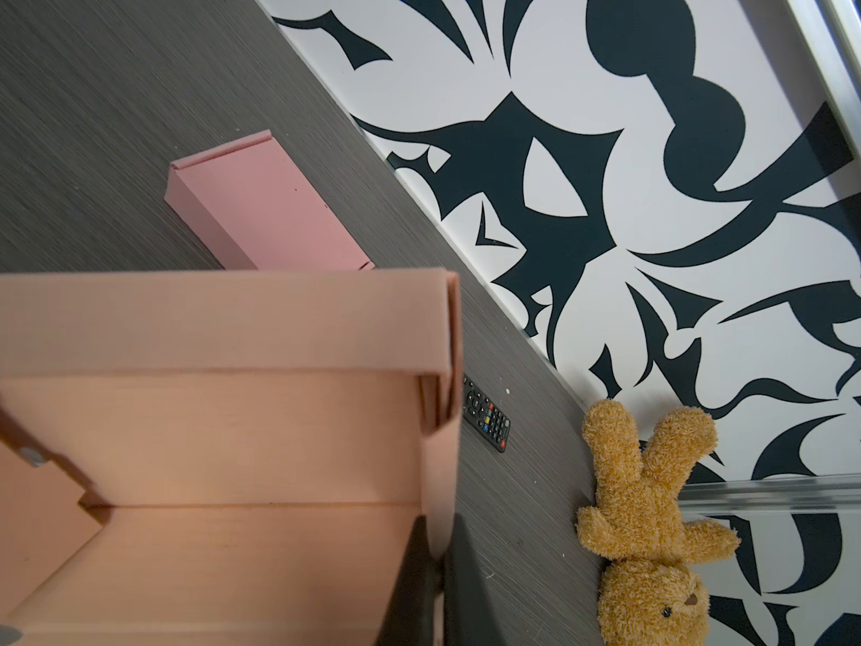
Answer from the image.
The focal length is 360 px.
Is the half-formed peach corrugated-cardboard box at pixel (194, 465) positioned to the left or right of the gripper in this frame?
left
How far is the pink box at pixel (241, 194) from the end effector fingertips?
12.6 inches
Looking at the image, how far left or right of the fingertips is the black remote?
right: 2.2 inches
Quick check: fingertips to the half-formed peach corrugated-cardboard box at pixel (194, 465), along the approach axis, how far?
1.5 inches
